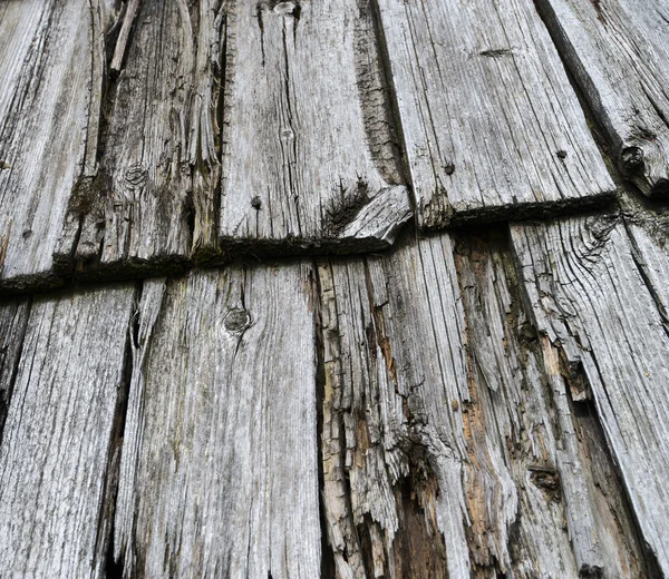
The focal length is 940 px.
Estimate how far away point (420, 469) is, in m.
0.667
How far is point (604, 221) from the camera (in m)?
0.743
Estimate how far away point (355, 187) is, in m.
0.781
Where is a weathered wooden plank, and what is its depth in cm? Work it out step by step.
Location: (222, 429)
Endpoints: (209, 576), (235, 266)
Apparent size = sqrt((235 - 209)**2 + (576 - 266)**2) = 311 px
Physical size ~ 23.0 cm
Distance = focal length * physical size / apparent size = 940 * 23.0 / 311 = 69.5 cm
